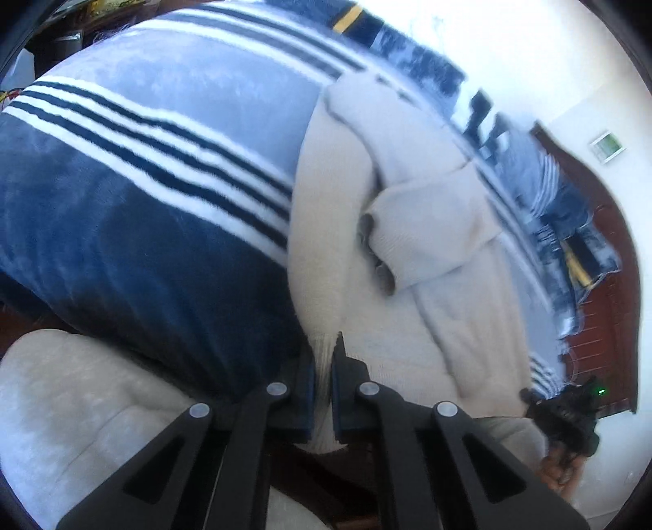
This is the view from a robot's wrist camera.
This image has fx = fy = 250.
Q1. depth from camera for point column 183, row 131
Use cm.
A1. 17.0 cm.

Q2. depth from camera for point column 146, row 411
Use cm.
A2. 9.2 cm.

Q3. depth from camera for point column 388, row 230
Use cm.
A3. 21.7 cm.

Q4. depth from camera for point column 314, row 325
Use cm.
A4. 11.6 cm.

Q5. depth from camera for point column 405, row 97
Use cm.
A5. 51.7 cm.

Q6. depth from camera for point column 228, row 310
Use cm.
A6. 15.0 cm.

